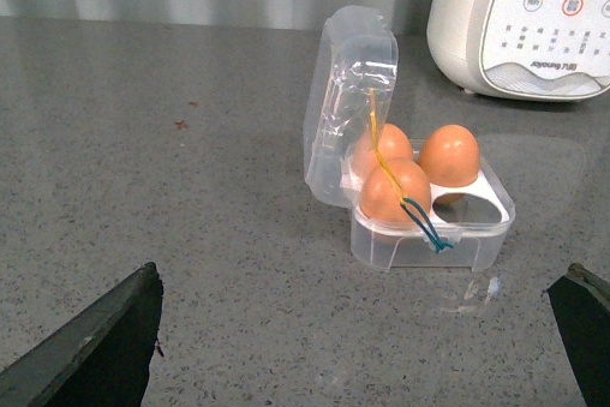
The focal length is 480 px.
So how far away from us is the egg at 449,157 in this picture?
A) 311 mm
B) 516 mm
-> A
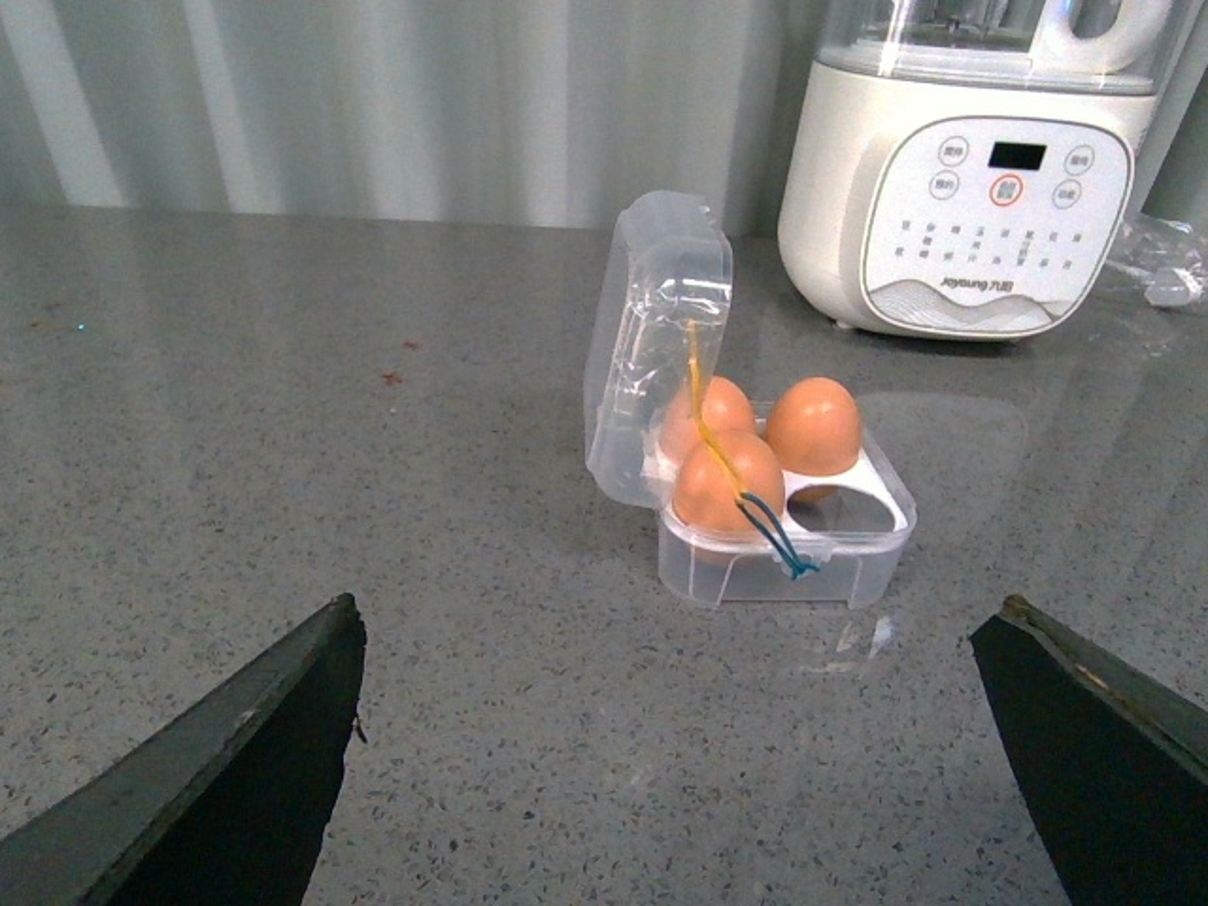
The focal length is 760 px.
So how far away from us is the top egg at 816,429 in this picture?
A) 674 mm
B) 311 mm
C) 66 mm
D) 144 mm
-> B
